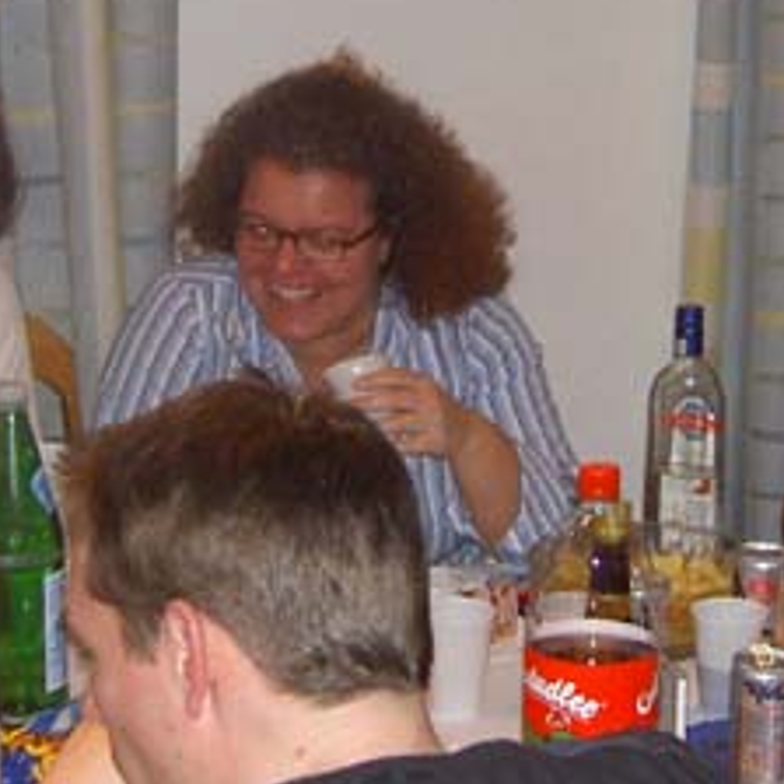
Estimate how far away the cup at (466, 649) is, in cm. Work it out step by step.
Edges: (463, 592), (461, 724)
Actual size ≈ 12.0 cm
Apparent size = √((463 − 461)² + (724 − 592)²) = 132 px
Focal length ≈ 2360 px
Depth = focal length × actual size ÷ apparent size = 2360 × 12.0 ÷ 132 = 214.5 cm
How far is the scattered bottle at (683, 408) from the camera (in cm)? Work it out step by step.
Edges: (689, 302), (682, 545)
Actual size ≈ 25.3 cm
Apparent size = √((689 − 682)² + (545 − 302)²) = 243 px
Depth = focal length × actual size ÷ apparent size = 2360 × 25.3 ÷ 243 = 245.7 cm
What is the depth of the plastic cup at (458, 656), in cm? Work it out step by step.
Edges: (461, 592), (460, 723)
Actual size ≈ 12.0 cm
Apparent size = √((461 − 460)² + (723 − 592)²) = 131 px
Depth = focal length × actual size ÷ apparent size = 2360 × 12.0 ÷ 131 = 216.2 cm
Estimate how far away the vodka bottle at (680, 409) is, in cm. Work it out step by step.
Edges: (688, 301), (681, 542)
Actual size ≈ 25.0 cm
Apparent size = √((688 − 681)² + (542 − 301)²) = 241 px
Depth = focal length × actual size ÷ apparent size = 2360 × 25.0 ÷ 241 = 244.8 cm
